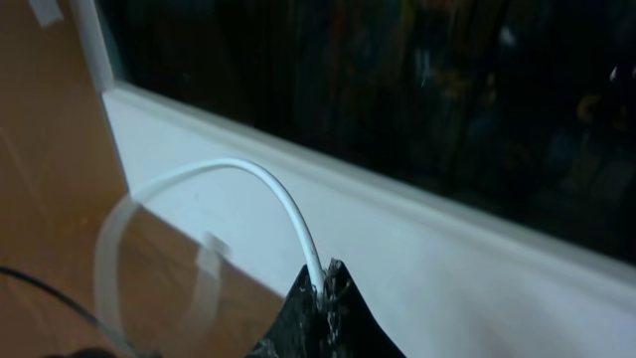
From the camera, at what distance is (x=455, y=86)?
0.43 m

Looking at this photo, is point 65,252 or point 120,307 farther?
point 65,252

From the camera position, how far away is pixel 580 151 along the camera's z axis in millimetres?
382

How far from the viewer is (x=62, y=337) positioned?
66.2cm

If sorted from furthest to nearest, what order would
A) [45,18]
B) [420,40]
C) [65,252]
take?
1. [65,252]
2. [45,18]
3. [420,40]

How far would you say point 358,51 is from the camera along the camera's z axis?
0.48 metres

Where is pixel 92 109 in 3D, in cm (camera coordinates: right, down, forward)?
(-60.0, -18.2, 86.4)

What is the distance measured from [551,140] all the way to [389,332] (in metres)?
0.43

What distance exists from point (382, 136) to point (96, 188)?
863 millimetres

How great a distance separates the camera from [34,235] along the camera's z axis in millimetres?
842

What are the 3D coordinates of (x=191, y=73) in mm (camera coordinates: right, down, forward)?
(-275, -232, 715)

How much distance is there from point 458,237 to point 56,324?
2.713 ft

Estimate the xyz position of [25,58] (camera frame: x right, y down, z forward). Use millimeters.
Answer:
(-652, -268, 720)

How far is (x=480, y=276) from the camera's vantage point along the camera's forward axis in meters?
0.45

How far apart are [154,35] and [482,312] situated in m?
0.85

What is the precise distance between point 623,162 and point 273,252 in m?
0.59

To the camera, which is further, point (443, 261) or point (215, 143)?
point (215, 143)

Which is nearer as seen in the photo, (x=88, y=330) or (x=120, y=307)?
(x=88, y=330)

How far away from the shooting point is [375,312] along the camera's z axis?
0.61 metres

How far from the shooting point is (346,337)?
58 mm

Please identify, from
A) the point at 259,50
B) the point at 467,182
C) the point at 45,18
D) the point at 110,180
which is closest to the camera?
the point at 467,182

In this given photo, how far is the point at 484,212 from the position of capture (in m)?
0.46

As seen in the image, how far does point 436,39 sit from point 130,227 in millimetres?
949
